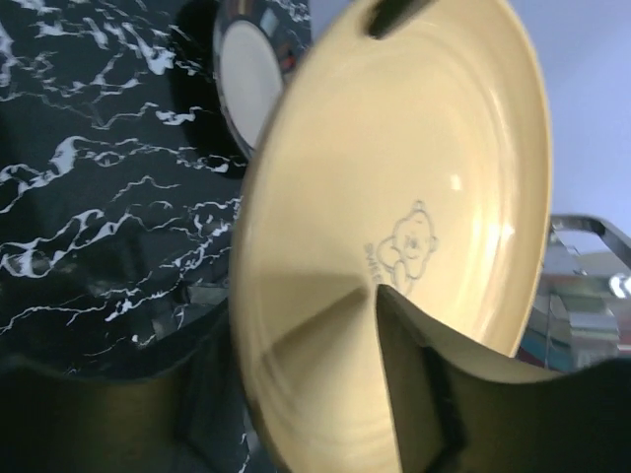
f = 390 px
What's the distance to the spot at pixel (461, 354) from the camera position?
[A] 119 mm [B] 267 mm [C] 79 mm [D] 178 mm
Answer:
[C]
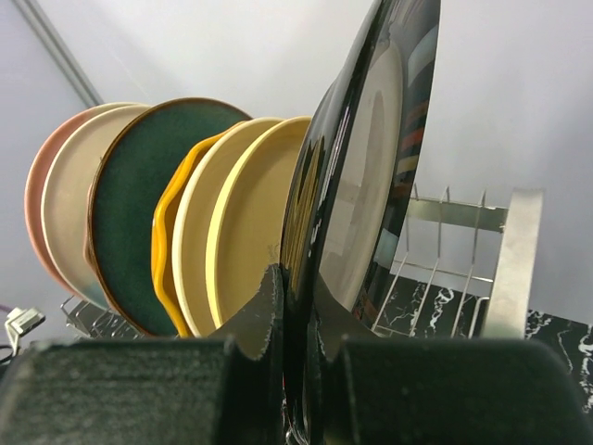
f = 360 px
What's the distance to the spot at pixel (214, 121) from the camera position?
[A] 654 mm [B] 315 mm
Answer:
[B]
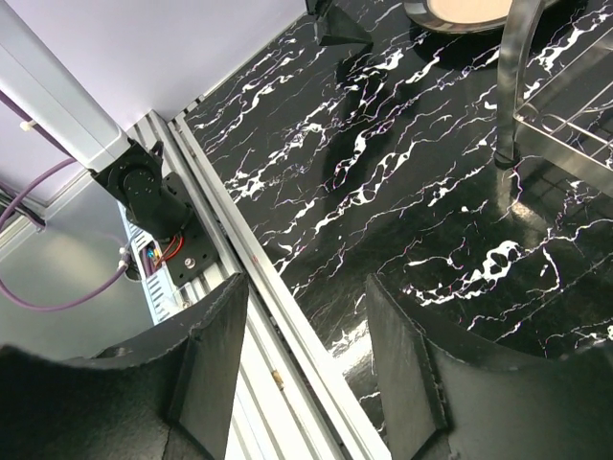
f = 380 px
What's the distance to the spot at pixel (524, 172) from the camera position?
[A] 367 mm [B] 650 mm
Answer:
[A]
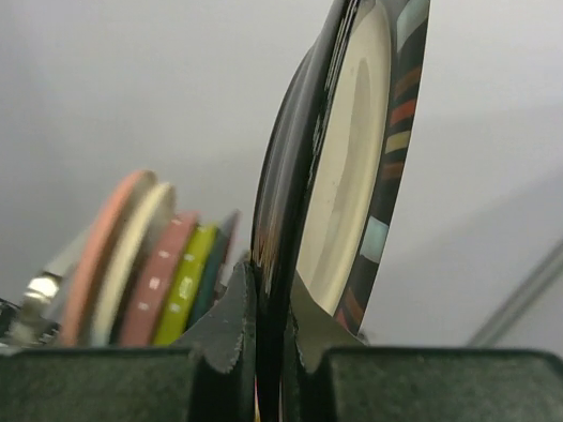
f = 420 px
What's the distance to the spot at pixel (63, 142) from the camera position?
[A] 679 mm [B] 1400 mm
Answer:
[A]
